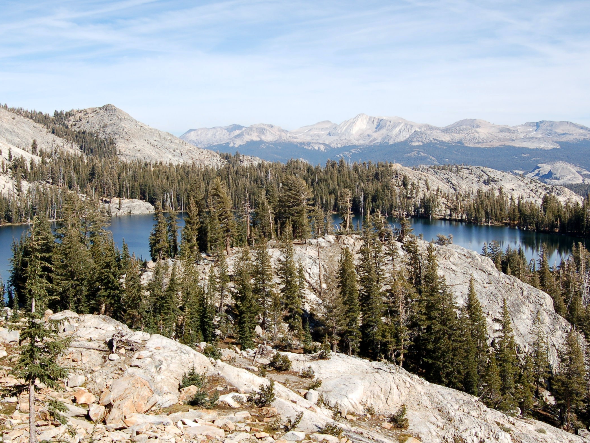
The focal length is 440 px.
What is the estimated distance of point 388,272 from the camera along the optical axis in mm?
77008

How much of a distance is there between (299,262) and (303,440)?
52.5 metres

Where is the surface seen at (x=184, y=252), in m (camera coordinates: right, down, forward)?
(-17.84, 5.08, 70.69)

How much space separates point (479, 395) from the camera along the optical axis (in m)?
53.8

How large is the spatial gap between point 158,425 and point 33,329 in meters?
10.3

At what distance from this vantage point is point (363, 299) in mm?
60009

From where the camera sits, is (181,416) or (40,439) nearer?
(40,439)

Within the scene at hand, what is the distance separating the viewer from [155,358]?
3148 centimetres

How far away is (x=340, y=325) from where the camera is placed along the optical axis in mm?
54727

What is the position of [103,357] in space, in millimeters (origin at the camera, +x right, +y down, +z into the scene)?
(-13642, 9662, 31355)

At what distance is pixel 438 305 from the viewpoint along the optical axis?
2165 inches

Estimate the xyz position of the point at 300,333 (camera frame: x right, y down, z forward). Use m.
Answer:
(0.66, 13.75, 54.69)

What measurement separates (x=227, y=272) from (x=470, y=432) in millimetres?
36927

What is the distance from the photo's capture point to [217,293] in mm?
62780

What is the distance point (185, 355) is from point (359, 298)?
31906mm

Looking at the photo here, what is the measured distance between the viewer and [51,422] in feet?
69.9

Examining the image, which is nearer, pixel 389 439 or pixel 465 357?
pixel 389 439

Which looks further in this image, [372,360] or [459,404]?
[372,360]

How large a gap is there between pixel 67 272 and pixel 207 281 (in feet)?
59.5

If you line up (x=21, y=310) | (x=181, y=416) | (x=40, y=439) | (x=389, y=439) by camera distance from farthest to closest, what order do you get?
(x=21, y=310), (x=389, y=439), (x=181, y=416), (x=40, y=439)

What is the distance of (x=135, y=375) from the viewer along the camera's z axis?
91.1ft

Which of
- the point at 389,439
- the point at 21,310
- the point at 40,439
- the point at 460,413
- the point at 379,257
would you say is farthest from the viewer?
the point at 379,257

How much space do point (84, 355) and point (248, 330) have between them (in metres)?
21.8
